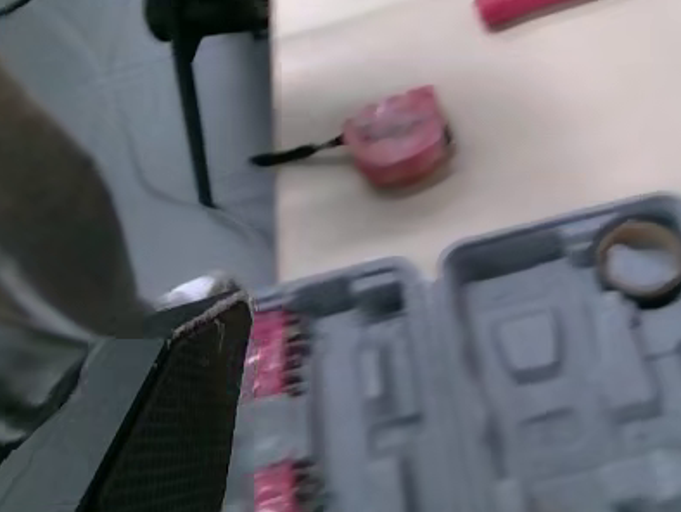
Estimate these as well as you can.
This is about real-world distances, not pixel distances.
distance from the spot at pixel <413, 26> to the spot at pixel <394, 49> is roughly 2.3 centimetres
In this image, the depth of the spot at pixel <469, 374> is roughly 29.0 centimetres.
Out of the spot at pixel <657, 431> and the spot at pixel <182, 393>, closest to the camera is the spot at pixel <182, 393>.
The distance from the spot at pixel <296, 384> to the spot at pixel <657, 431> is 15.9 centimetres.
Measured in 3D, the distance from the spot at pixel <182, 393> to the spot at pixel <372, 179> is 31.3 centimetres.
